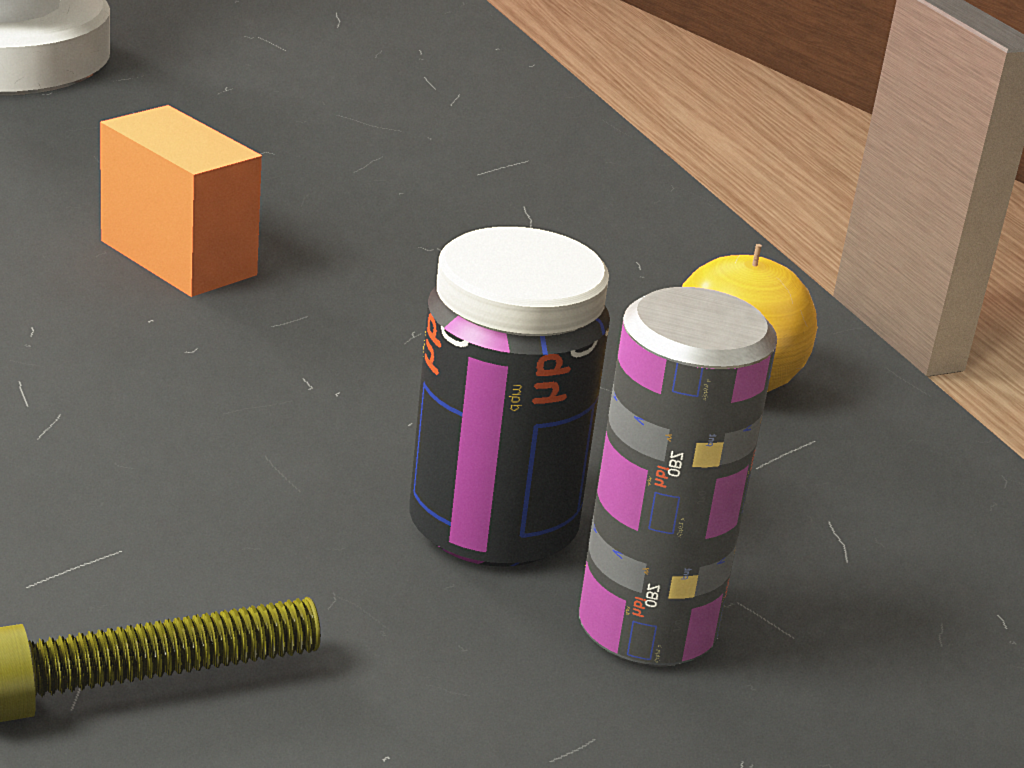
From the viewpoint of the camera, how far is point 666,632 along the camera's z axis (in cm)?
66.5

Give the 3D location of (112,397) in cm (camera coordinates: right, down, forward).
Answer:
(-17.3, 0.6, 80.0)

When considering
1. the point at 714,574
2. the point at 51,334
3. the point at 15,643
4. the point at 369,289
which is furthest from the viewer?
the point at 369,289

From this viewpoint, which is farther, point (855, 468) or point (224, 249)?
point (224, 249)

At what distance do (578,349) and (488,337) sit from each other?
34 mm

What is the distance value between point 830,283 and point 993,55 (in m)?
0.59

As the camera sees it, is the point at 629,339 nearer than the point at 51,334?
Yes

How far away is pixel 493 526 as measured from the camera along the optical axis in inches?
27.78

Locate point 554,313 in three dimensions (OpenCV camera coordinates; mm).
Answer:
(15, -25, 665)

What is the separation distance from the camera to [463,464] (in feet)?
2.28

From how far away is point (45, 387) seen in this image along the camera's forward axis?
2.631 ft

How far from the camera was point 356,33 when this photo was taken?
122.6 cm

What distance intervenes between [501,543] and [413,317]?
0.688 ft

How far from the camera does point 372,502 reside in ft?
2.47

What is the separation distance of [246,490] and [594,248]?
29.9 cm

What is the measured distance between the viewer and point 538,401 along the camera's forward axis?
2.228 ft

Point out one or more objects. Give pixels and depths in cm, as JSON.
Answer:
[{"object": "can", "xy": [675, 473], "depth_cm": 63.1}, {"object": "bolt", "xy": [149, 650], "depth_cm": 62.5}]

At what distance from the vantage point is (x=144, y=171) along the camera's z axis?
882 millimetres
